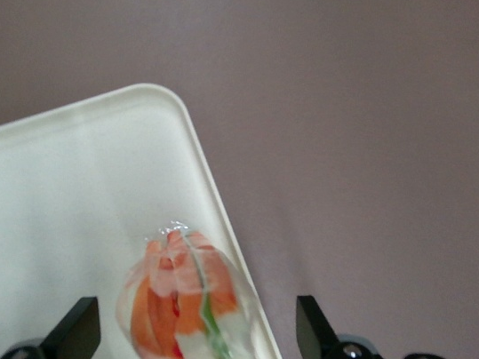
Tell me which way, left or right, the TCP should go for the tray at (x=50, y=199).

The tray at (x=50, y=199)? left.

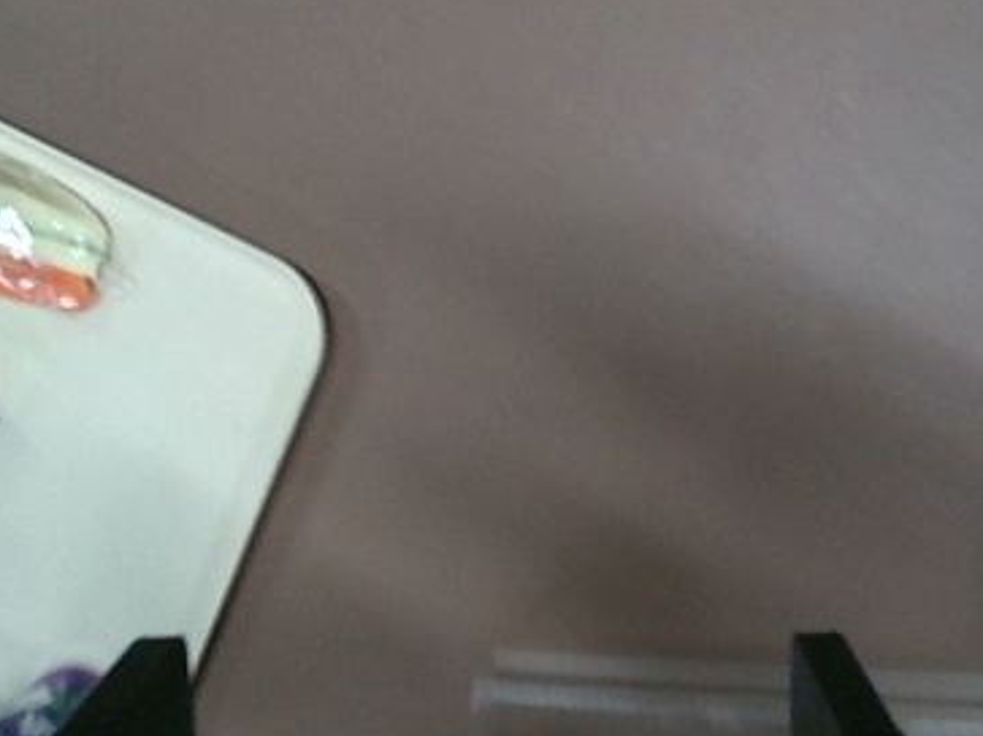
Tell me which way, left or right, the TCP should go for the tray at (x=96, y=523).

The tray at (x=96, y=523)? left.

